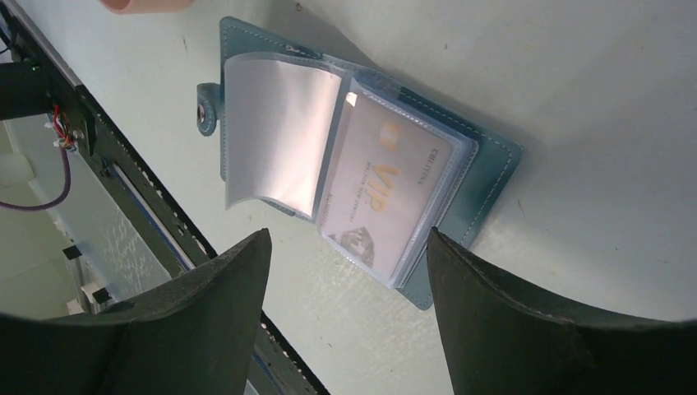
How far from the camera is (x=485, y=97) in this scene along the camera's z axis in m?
0.139

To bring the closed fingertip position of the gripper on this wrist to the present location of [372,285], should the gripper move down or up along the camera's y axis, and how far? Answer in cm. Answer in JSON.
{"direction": "down", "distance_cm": 3.8}

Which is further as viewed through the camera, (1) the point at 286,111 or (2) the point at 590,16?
(1) the point at 286,111

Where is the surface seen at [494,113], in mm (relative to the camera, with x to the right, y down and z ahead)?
(56, -33, 139)

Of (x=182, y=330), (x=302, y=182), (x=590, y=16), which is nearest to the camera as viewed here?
(x=182, y=330)

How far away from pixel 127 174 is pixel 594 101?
453 mm

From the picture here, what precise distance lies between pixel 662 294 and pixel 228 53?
0.214 meters

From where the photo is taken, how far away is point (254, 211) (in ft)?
0.901

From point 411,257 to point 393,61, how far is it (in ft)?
0.303

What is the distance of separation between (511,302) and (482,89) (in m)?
0.091

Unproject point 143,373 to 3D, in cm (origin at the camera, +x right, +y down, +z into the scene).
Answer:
(-3.4, 2.9, 5.8)

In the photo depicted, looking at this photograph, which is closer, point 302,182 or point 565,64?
point 565,64

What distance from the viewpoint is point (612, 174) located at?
0.401 ft

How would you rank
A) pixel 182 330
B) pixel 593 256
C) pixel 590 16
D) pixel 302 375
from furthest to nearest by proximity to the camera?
pixel 302 375 > pixel 593 256 > pixel 590 16 > pixel 182 330

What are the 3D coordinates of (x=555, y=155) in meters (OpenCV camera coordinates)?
(0.076, -0.015, 0.131)

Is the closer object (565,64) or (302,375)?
(565,64)

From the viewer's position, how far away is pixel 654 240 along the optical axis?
0.399ft

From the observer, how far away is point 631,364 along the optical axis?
4.5 cm

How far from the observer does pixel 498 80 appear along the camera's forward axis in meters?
0.133

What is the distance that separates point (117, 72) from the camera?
0.333 metres

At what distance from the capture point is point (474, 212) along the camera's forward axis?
15.2 cm

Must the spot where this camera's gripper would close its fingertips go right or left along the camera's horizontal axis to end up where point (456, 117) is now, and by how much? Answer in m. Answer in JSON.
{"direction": "right", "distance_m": 0.044}

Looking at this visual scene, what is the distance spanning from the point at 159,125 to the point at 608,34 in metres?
0.330

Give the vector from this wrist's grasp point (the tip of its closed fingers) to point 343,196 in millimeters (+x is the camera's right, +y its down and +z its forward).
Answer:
(-2, -18, 36)

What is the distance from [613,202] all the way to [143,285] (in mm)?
604

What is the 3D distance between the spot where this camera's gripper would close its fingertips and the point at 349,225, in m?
0.042

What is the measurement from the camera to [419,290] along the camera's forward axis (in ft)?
0.619
